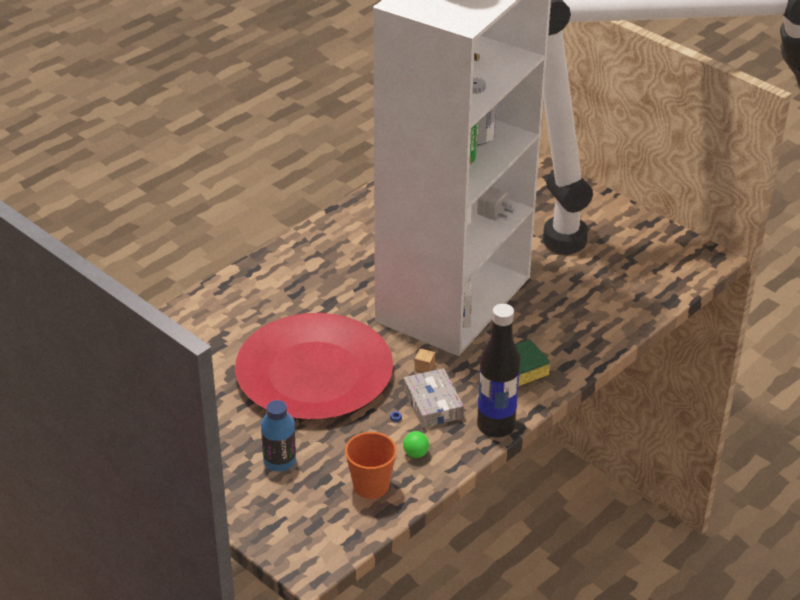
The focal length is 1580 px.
how far apart the ball at x=416, y=444 and the cup at x=371, y=463
Answer in a sentence. Answer: The direct distance between the ball at x=416, y=444 and the cup at x=371, y=463 works out to 0.07 m.
In three-dimensional space, how far apart are pixel x=489, y=242 and pixel x=331, y=374? Tell me briefly. Answer: The estimated distance from pixel x=331, y=374 to pixel x=489, y=242 is 0.33 m.
Camera-to-pixel x=352, y=466 range? Tell me briefly. Answer: The distance from the camera to pixel x=352, y=466 is 2.29 m.
i need the depth for the cup at x=371, y=463
Answer in a sentence. Answer: Relative to the camera, the cup at x=371, y=463 sits at a depth of 2.36 m.
